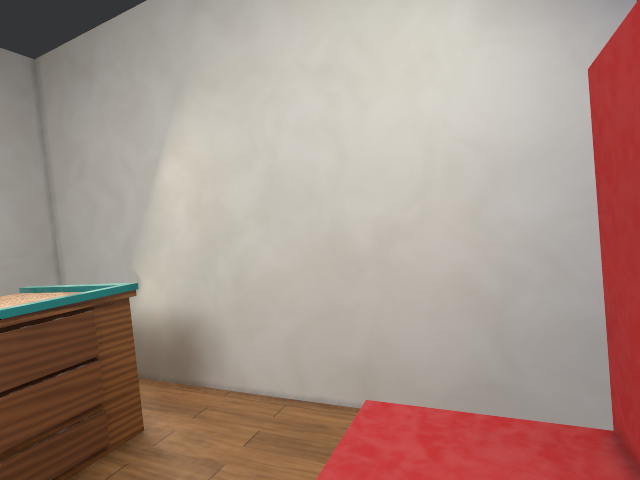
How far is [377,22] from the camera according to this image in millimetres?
1702

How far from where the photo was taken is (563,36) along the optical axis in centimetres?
139.9

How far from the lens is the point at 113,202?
2602mm

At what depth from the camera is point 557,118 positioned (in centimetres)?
142.6

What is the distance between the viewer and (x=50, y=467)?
1454mm

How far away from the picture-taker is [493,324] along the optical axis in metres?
1.578

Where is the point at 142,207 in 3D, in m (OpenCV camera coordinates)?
(-1.254, -0.230, 2.476)

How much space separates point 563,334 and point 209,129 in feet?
7.028

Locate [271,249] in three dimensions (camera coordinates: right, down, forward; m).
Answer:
(-0.283, 0.055, 2.048)

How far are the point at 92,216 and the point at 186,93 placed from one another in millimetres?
1275

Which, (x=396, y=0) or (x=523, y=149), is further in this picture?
(x=396, y=0)

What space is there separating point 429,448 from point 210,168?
1.949 m

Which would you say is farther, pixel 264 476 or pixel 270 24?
pixel 270 24

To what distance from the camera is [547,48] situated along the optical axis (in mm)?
1424

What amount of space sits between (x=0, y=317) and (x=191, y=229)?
1.100 meters

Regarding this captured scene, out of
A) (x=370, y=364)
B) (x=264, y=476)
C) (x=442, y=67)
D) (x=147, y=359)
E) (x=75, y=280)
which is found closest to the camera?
(x=264, y=476)

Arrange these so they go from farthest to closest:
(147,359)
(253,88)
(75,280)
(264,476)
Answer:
(75,280) → (147,359) → (253,88) → (264,476)

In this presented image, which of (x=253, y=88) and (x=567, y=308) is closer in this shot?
(x=567, y=308)

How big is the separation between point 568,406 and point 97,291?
216.0 cm

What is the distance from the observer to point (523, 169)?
1.488m

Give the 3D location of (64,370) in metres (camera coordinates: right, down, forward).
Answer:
(-1.127, 0.575, 1.546)

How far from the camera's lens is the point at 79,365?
5.259ft

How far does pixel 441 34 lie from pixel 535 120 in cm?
56.9
